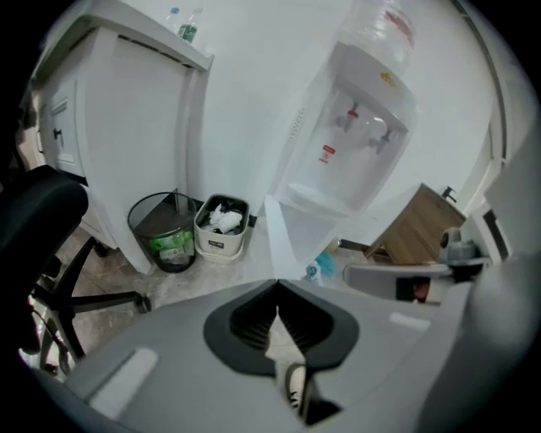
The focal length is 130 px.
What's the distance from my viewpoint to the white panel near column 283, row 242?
about 23.9 cm
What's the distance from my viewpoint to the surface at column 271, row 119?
about 43.8 cm
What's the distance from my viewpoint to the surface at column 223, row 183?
about 61.3 cm
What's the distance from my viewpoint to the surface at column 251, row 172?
about 57.7 cm
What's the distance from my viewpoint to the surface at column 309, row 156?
about 30.0 cm
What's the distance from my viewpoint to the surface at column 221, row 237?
about 42.5 cm
